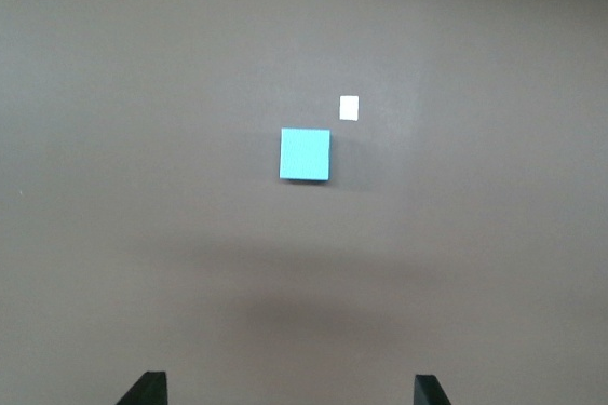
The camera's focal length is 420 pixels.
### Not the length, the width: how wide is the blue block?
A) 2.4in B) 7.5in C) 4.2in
A)

